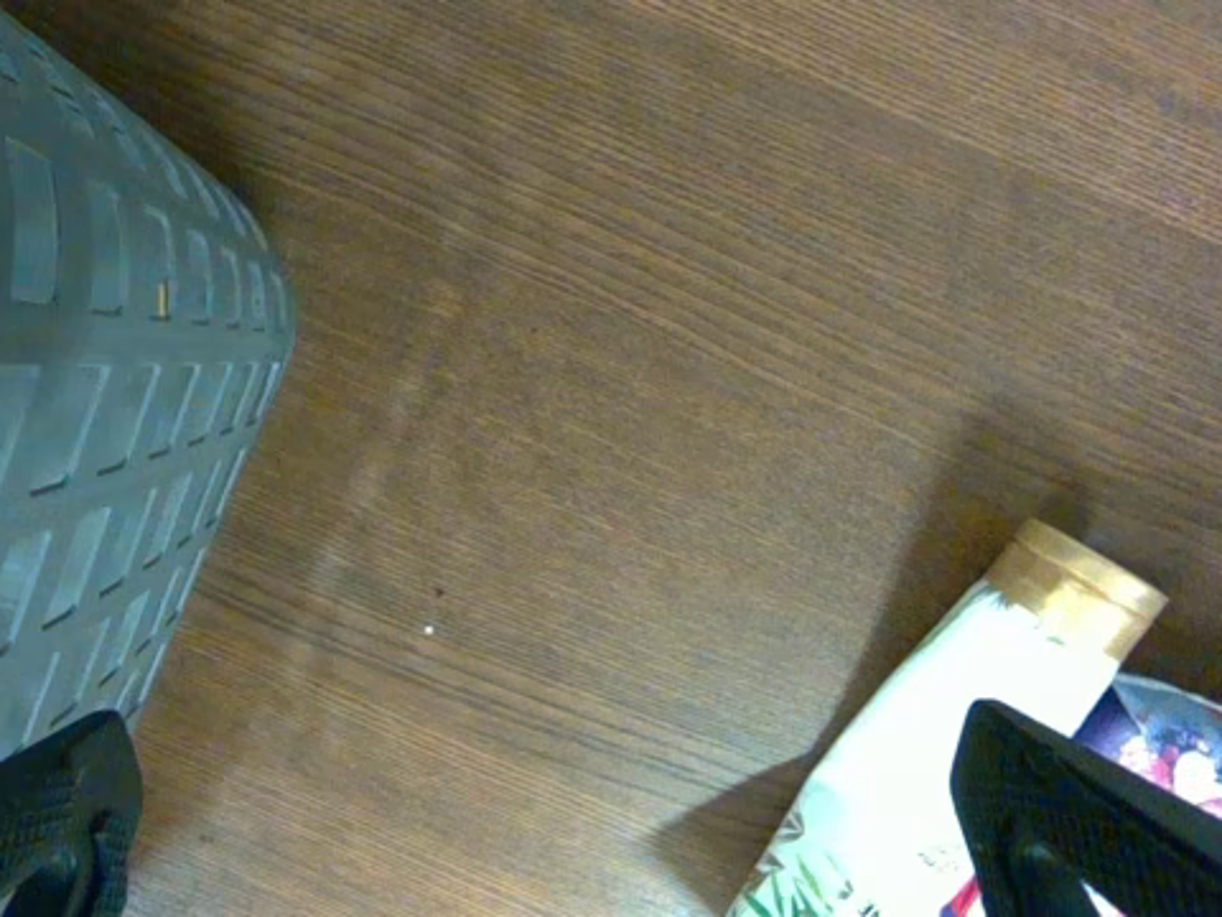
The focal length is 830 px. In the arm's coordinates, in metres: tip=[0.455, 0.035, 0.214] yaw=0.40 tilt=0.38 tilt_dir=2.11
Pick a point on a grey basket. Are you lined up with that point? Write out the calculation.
Grey basket: at (16, 317)
Where the gripper would land: (581, 503)
Error right in the image ≈ -0.082 m
Error up in the image ≈ 0.052 m
Image right, in the arm's axes = (cos(yaw), sin(yaw)) = (cos(0.40), sin(0.40)) = (0.921, 0.389)
Image up, in the arm's axes = (-sin(yaw), cos(yaw)) = (-0.389, 0.921)
Move = error right × image right + error up × image up = -0.082 × (0.921, 0.389) + 0.052 × (-0.389, 0.921) = (-0.096, 0.016) m
Target = tip + move = (0.455, 0.035) + (-0.096, 0.016) = (0.359, 0.051) m
Distance to move = √((-0.096)² + 0.016²) = 0.097 m
Lined up (within 0.02 m)? 0.097 ≥ 0.02, so no
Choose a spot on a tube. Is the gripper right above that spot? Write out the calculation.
Tube: at (1027, 648)
Where the gripper would land: (581, 503)
Error right in the image ≈ 0.147 m
Error up in the image ≈ -0.040 m
Image right, in the arm's axes = (cos(yaw), sin(yaw)) = (cos(0.40), sin(0.40)) = (0.921, 0.389)
Image up, in the arm's axes = (-sin(yaw), cos(yaw)) = (-0.389, 0.921)
Move = error right × image right + error up × image up = 0.147 × (0.921, 0.389) + (-0.040) × (-0.389, 0.921) = (0.151, 0.020) m
Target = tip + move = (0.455, 0.035) + (0.151, 0.020) = (0.606, 0.055) m
Distance to move = √(0.151² + 0.020²) = 0.152 m
Lined up (within 0.02 m)? 0.152 ≥ 0.02, so no
